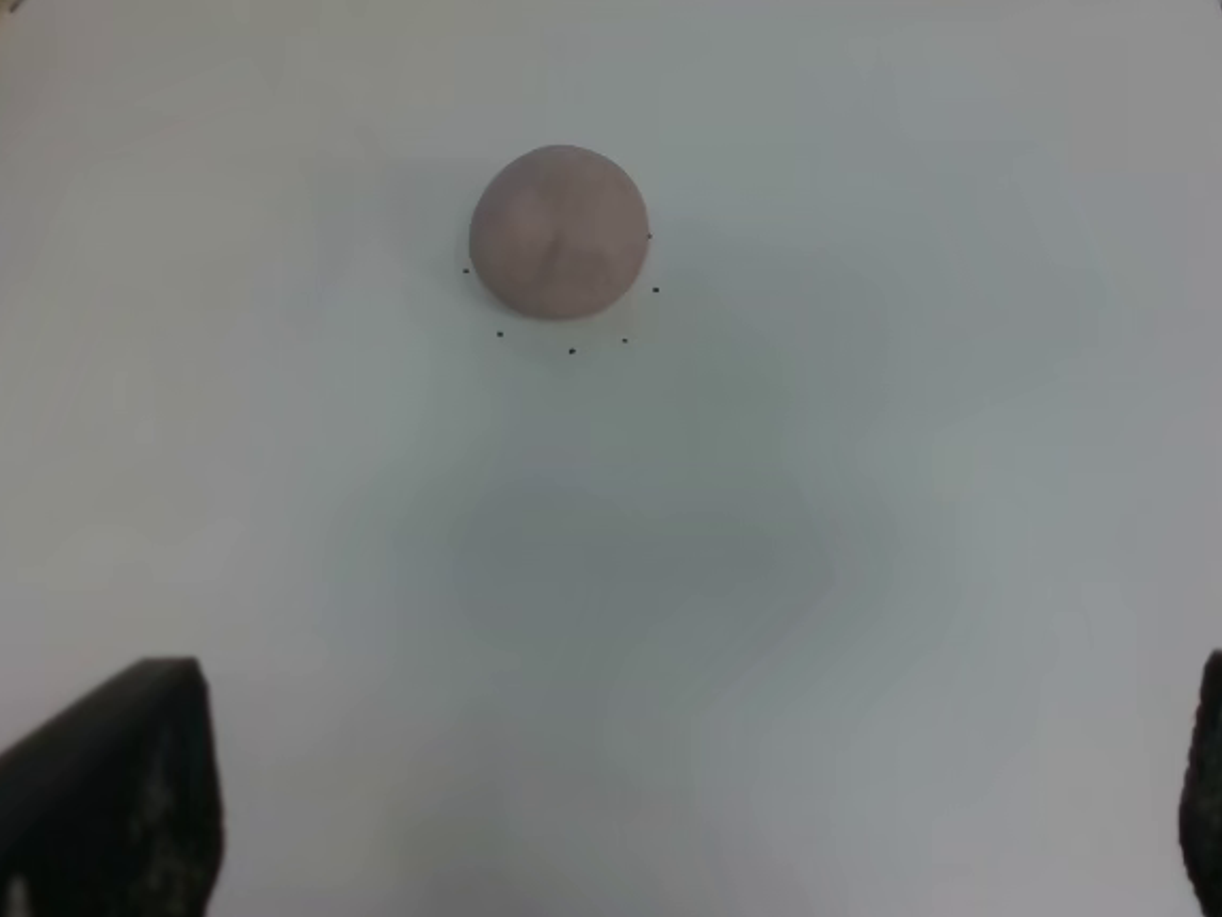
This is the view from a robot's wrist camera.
<question>At what distance from the camera does the peach near [557, 227] appear?</question>
<answer>46.3 cm</answer>
<question>Hey, how wide's the peach near [557, 227]?</question>
<answer>6.7 cm</answer>
